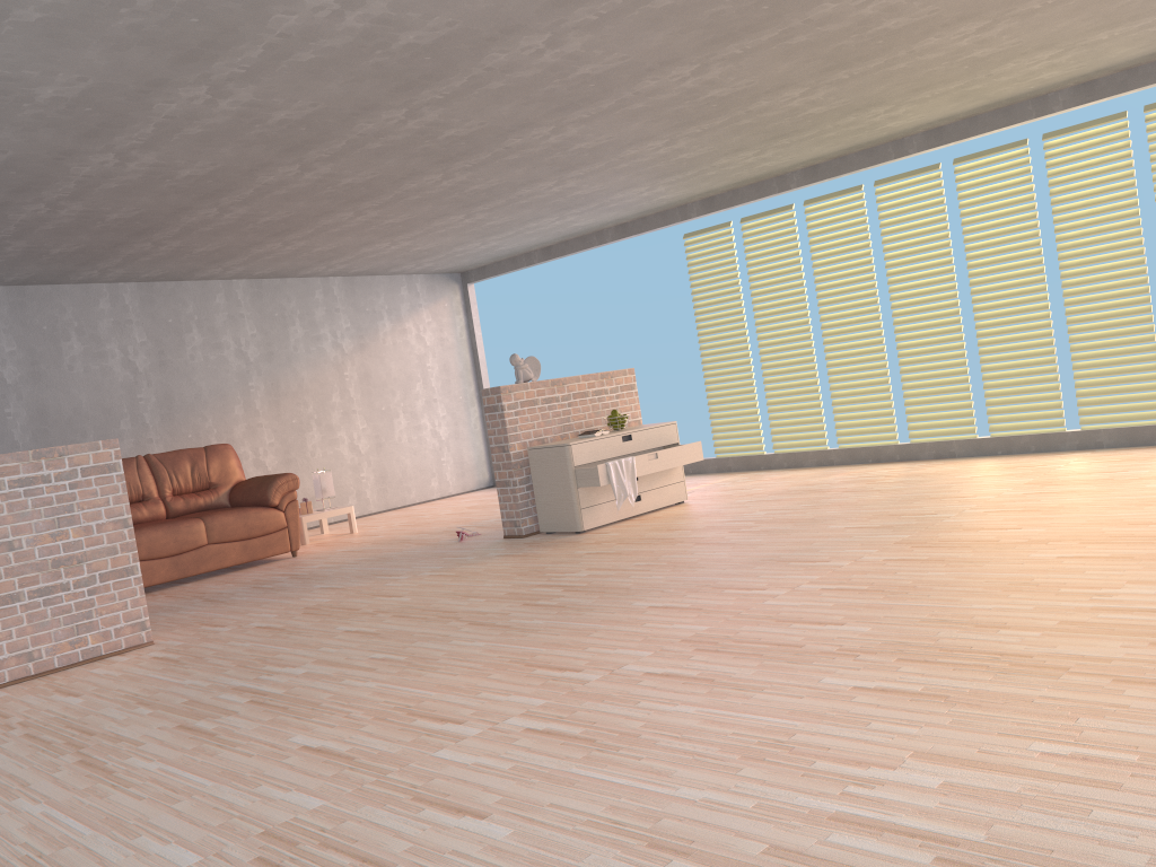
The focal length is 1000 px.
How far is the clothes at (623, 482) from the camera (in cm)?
667.6
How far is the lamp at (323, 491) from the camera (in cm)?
893.5
